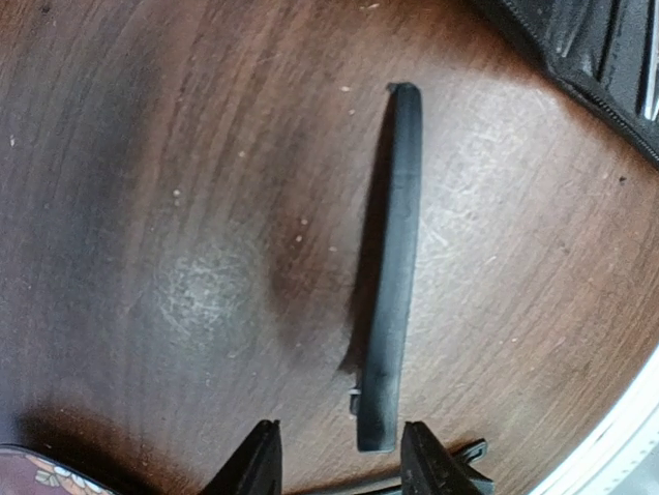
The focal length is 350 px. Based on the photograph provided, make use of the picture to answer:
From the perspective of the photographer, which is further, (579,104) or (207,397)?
(207,397)

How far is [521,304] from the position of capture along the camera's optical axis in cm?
11.5

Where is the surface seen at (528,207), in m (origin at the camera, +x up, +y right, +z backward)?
(0.014, 0.066, -0.103)

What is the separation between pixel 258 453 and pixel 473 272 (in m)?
0.086

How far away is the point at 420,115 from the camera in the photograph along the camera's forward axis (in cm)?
9.3

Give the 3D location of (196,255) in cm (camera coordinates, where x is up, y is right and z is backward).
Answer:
(-0.2, -4.1, -10.2)

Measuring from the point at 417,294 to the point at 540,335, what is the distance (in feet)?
0.200

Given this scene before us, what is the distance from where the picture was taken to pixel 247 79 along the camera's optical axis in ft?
0.287

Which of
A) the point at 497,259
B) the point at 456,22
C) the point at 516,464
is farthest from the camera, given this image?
the point at 516,464

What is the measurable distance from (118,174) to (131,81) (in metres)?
0.029

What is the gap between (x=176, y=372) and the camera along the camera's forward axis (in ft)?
0.379

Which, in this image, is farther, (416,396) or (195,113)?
(416,396)

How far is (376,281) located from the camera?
0.108 metres

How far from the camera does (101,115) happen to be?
0.086 meters

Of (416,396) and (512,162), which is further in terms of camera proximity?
(416,396)

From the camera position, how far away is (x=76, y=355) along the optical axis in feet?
0.367

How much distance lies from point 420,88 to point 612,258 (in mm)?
107

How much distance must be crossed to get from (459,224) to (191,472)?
0.161 metres

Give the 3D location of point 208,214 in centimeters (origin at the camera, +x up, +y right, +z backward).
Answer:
(1.0, -3.6, -9.9)

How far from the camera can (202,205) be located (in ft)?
0.320

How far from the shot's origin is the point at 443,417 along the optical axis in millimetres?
130

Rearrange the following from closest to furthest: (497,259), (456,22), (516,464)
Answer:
(456,22), (497,259), (516,464)

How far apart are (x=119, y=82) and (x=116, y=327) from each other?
0.274 ft
